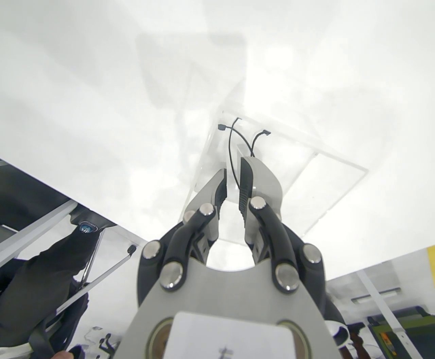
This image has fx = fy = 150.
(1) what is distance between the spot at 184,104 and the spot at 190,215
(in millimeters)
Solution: 80 mm
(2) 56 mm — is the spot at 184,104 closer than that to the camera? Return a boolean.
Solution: false
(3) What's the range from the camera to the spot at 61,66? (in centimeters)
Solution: 10.1 cm
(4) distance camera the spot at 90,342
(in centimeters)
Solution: 259.8 cm
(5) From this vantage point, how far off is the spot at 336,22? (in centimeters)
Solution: 8.9 cm
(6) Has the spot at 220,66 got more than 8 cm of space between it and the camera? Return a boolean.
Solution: true
